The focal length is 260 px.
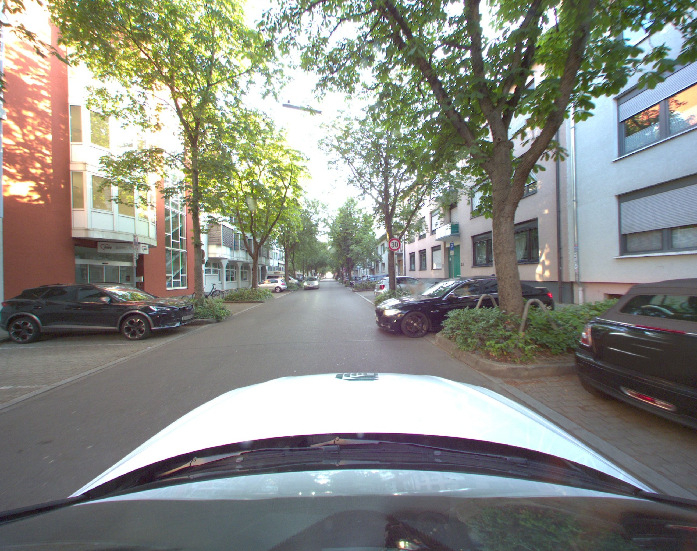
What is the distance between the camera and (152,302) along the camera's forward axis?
737 cm

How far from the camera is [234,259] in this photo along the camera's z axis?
1104 inches

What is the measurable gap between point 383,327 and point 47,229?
44.9ft

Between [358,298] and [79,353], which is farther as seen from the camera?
[358,298]

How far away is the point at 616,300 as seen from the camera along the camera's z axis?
2977mm

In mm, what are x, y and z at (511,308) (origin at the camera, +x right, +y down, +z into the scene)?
(2800, 596, 4622)

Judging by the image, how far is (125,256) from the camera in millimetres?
15536

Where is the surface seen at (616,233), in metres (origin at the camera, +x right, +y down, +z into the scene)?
(8.26, -1.24, 8.18)

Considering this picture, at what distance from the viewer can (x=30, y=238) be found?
9708mm

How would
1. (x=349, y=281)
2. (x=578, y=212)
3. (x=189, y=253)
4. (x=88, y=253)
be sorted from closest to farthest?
(x=578, y=212) → (x=88, y=253) → (x=189, y=253) → (x=349, y=281)

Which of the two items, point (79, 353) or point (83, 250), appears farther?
point (83, 250)

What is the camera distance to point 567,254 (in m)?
9.80

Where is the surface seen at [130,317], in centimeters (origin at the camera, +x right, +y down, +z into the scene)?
(-618, 119, 724)

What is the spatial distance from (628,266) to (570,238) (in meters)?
2.14

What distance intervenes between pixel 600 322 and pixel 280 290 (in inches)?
1069

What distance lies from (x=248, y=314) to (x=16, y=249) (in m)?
8.08

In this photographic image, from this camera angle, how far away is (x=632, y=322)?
2.63 meters

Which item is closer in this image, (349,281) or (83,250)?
(83,250)

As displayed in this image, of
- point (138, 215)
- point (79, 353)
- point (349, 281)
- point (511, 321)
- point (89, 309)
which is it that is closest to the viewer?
point (511, 321)

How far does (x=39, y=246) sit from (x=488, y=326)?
51.2 ft

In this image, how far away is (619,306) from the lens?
297 cm

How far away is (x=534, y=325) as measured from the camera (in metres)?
4.47

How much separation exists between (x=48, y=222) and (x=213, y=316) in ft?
25.7
